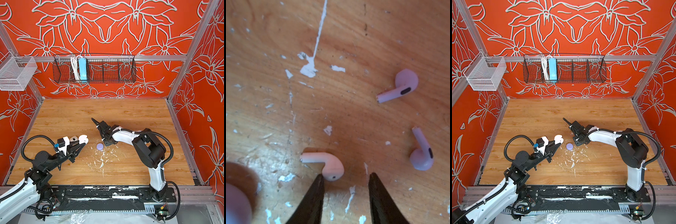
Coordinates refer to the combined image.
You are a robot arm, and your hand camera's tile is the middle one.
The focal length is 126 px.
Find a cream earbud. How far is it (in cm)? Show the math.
Pixel: (333, 166)
Edge pixels: (309, 152), (342, 175)
Apparent size = √((342 - 309)² + (175 - 152)²) = 40 px
Real size ≈ 3.1 cm
Depth = focal length · real size / apparent size = 126 · 3.1 / 40 = 9.8 cm
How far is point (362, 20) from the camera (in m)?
0.092
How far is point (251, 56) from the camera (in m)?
0.082
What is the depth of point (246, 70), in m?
0.083
